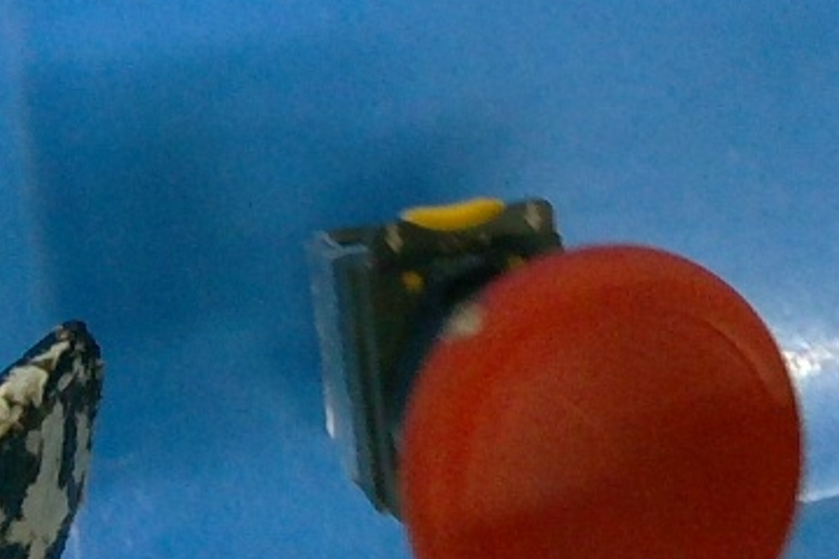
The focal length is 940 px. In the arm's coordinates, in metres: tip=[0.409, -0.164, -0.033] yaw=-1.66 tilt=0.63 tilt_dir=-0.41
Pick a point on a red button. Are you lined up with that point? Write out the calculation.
Red button: pixel (600, 485)
Going straight down, the gripper lands at: (497, 356)
Gap right in the image ≈ 0.002 m
Gap up in the image ≈ -0.007 m
Image right, in the arm's axes = (cos(yaw), sin(yaw)) = (cos(-1.66), sin(-1.66)) = (-0.089, -0.996)
Image up, in the arm's axes = (-sin(yaw), cos(yaw)) = (0.996, -0.089)
Move = gap right × image right + gap up × image up = 0.002 × (-0.089, -0.996) + (-0.007) × (0.996, -0.089) = (-0.007, -0.001) m
New position = tip + move = (0.409, -0.164) + (-0.007, -0.001) = (0.402, -0.165) m
Distance to move = √((-0.007)² + (-0.001)²) = 0.007 m
Lined up (within 0.02 m)? 0.007 < 0.02, so yes
